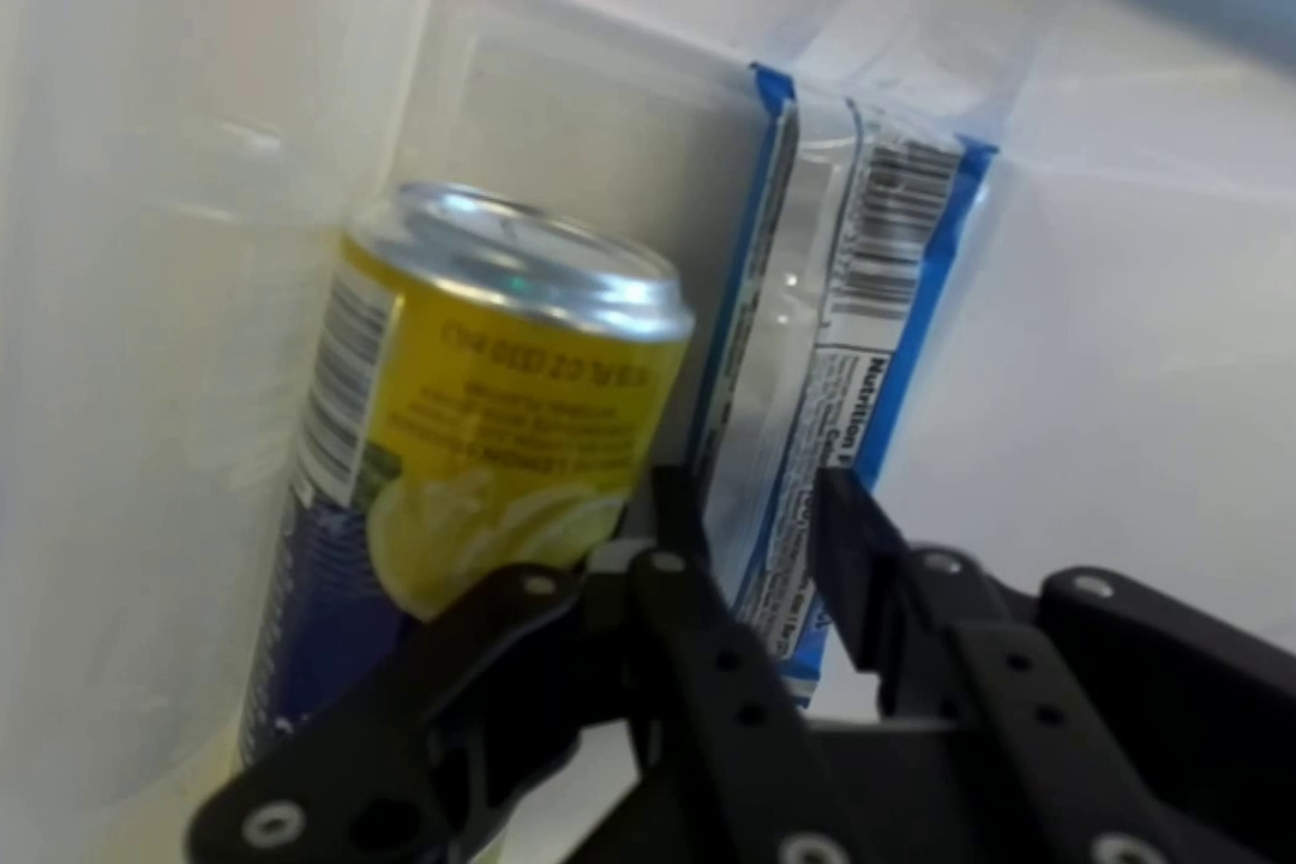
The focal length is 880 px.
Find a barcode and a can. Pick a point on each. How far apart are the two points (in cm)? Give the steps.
Barcode: at (360, 304), depth: about 12.8 cm
Can: at (510, 319), depth: about 12.1 cm
Offset in the image plane: about 2.3 cm
Depth offset = 12.8 - 12.1 = 0.7 cm
Distance = sqrt(offset in the image plane^2 + depth offset^2) = sqrt(2.3^2 + 0.7^2) = 2.4 cm
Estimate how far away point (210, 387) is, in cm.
18.0
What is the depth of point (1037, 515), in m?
0.22
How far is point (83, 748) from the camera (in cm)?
20.9
